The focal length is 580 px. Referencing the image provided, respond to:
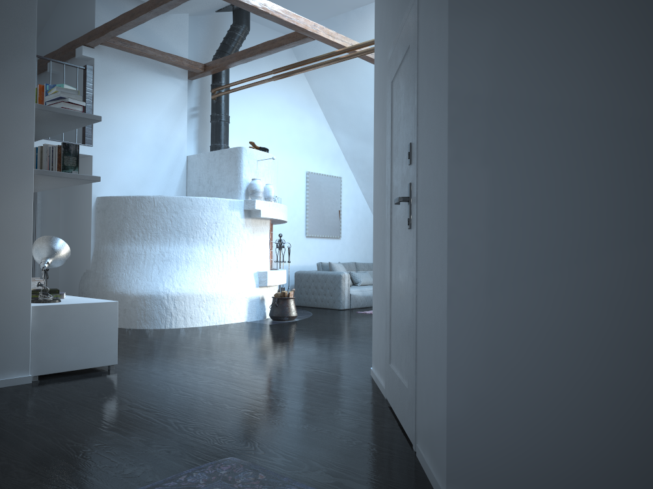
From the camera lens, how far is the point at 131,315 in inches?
263

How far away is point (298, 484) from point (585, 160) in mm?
1498

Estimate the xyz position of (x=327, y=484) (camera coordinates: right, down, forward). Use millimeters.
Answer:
(4, 897, 2150)

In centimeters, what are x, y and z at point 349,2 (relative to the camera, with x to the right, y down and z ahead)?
(35, -372, 886)

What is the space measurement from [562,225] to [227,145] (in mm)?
7305

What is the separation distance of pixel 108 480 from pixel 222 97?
706 centimetres

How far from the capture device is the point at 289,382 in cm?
389

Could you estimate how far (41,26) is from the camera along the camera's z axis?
8.39 metres

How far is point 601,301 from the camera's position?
1.65 m

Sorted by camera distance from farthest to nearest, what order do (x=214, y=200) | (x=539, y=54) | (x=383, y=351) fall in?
(x=214, y=200) → (x=383, y=351) → (x=539, y=54)

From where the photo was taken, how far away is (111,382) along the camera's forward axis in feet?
12.7

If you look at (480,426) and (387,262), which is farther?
(387,262)

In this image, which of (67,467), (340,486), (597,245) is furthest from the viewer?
(67,467)

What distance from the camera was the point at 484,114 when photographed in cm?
190

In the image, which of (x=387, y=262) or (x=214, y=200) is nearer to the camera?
(x=387, y=262)

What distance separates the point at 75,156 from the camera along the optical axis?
13.7 ft

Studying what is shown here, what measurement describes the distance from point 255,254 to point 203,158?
160 cm

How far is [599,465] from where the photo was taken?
165 centimetres

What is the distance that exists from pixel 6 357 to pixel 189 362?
133cm

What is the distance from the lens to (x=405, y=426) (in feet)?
9.06

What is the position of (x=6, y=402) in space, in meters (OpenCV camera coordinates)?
(-1.82, 0.91, 3.30)

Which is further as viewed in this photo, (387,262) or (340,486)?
(387,262)

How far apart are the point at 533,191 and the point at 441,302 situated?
0.51 metres
